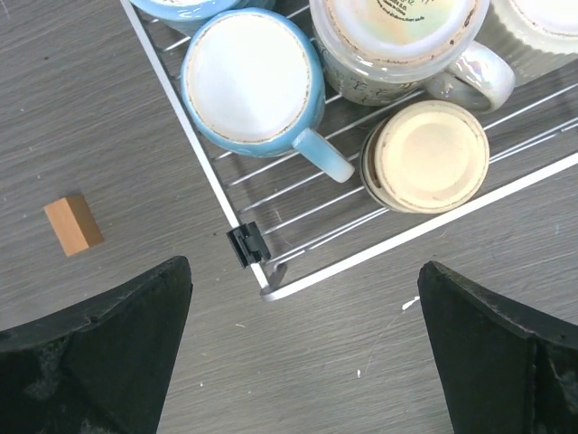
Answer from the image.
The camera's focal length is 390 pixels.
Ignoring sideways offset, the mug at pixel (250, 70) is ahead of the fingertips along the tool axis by one hundred twenty-two millimetres.
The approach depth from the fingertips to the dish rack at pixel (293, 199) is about one hundred sixty-five millimetres.
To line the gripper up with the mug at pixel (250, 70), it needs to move thirty millimetres left.
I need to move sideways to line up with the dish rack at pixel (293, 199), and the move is thirteen millimetres left.
